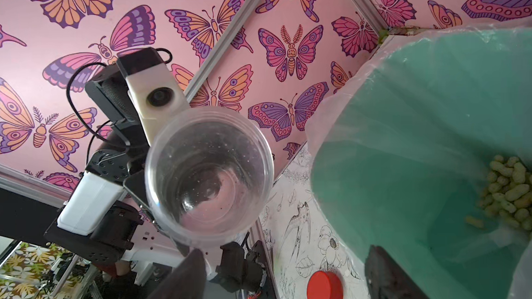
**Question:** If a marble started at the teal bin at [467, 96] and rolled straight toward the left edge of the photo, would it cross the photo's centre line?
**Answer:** Yes

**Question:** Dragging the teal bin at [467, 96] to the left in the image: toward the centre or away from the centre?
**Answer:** Toward the centre

